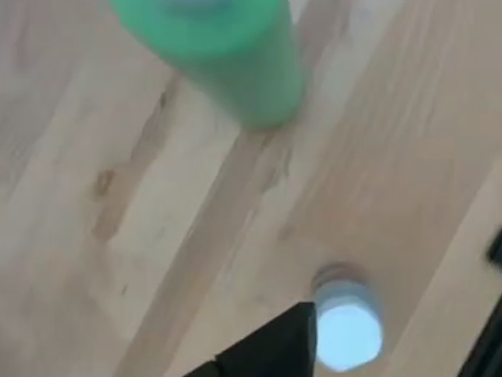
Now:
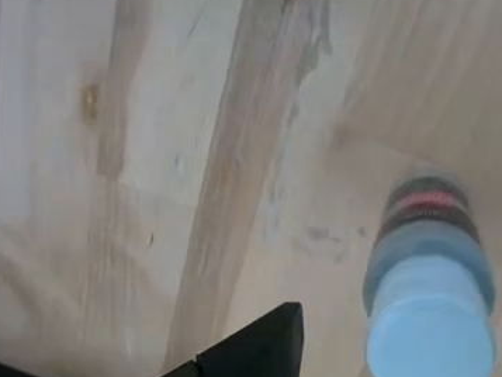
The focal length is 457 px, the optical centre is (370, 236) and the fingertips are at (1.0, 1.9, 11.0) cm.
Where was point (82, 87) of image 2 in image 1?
[101, 171]
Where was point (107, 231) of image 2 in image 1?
[85, 281]
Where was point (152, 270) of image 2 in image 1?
[116, 317]
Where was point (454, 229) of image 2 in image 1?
[363, 287]
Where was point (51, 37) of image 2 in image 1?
[88, 134]
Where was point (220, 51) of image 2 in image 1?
[213, 163]
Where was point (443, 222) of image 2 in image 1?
[356, 279]
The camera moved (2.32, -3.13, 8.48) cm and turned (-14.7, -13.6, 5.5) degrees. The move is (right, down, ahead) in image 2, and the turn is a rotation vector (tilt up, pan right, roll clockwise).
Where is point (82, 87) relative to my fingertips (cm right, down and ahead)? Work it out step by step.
Match in image 1: (101, 171)
Lens distortion: small
With the camera's turn undone = (101, 171) rotated by (14.7, 13.6, -5.5) degrees = (210, 78)
Parallax in x = 210 - 82 = 128 px
Pixels from centre = 210 - 370 = -160 px
Depth = (focal length * move right - pixels from centre * move ahead) / parallax = (457 * 2.32 - (-160) * 8.48) / 128 = (1060.24 - (-1356.8)) / 128 = 2417.04 / 128 = 18.9 cm
Right of the camera ~ -12.1 cm
Down from the camera ~ -6.2 cm
From the fingertips = (right, down, depth) - fingertips = (-12.1, -6.2, 18.9) - (1.0, 1.9, 11.0) = (-13.1, -8.1, 7.9) cm
Between the fingers? no
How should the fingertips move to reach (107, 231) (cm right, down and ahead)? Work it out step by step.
Match in image 1: (85, 281)
Lens distortion: small
With the camera's turn undone = (85, 281) rotated by (14.7, 13.6, -5.5) degrees = (218, 184)
Parallax in x = 218 - 107 = 111 px
Pixels from centre = 218 - 370 = -152 px
Depth = (focal length * move right - pixels from centre * move ahead) / parallax = (457 * 2.32 - (-152) * 8.48) / 111 = (1060.24 - (-1288.96)) / 111 = 2349.2 / 111 = 21.2 cm
Right of the camera = (x - centre x) * depth / focal length = (107 - 370) * 21.2 / 457 = -12.2 cm
Down from the camera = (y - centre y) * depth / focal length = (231 - 236) * 21.2 / 457 = -0.2 cm
From the fingertips = (right, down, depth) - fingertips = (-12.2, -0.2, 21.2) - (1.0, 1.9, 11.0) = (-13.2, -2.1, 10.2) cm
Between the fingers? no
